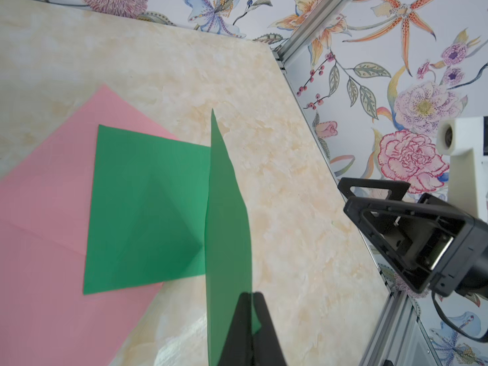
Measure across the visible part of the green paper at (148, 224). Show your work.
Real size ≈ 19.0 cm
Edge pixels: (143, 284), (157, 136)
Size in the image = √((157 − 143)² + (284 − 136)²) = 149 px
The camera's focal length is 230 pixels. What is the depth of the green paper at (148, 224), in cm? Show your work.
Distance = focal length × real size / size in the image = 230 × 19.0 / 149 = 29.3 cm
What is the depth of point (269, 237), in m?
0.403
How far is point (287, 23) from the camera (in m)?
0.591
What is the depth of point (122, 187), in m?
0.286
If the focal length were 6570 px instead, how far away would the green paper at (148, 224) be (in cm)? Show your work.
Distance = focal length × real size / size in the image = 6570 × 19.0 / 149 = 837.8 cm
